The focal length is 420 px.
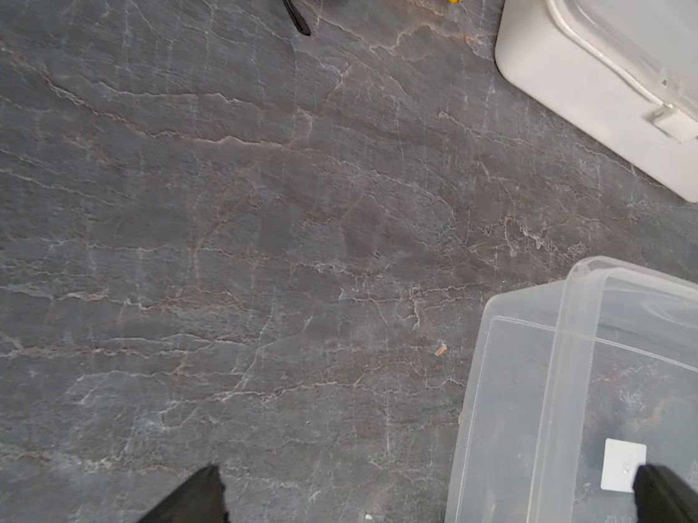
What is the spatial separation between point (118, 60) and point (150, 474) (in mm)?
178

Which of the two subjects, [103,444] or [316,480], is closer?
[103,444]

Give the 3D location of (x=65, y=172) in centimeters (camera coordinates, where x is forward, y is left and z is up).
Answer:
(20.7, 12.0, 3.6)

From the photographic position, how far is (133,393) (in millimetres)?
200

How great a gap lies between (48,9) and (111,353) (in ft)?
0.488

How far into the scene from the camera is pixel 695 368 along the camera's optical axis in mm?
311

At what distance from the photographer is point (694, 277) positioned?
33.4 cm

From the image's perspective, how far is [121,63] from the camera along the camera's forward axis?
0.222 m

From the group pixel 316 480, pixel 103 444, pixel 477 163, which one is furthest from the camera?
pixel 477 163

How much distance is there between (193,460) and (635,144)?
35.7cm

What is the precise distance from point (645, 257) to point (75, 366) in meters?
0.384

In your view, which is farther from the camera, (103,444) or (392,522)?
(392,522)

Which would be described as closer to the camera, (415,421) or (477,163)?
(415,421)

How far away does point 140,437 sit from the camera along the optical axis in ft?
0.649

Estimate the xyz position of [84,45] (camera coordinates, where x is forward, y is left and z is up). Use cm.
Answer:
(21.9, 11.9, 9.4)

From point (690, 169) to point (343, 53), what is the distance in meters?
0.294

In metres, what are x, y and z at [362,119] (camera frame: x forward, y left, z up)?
(0.256, -0.010, 0.081)

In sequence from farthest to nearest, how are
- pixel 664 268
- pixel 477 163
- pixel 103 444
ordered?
pixel 664 268 → pixel 477 163 → pixel 103 444

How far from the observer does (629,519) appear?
0.872 feet

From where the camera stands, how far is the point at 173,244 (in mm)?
215

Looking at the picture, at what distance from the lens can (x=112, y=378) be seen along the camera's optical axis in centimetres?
19.9

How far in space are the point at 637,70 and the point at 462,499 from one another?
273mm

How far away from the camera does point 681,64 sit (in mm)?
229
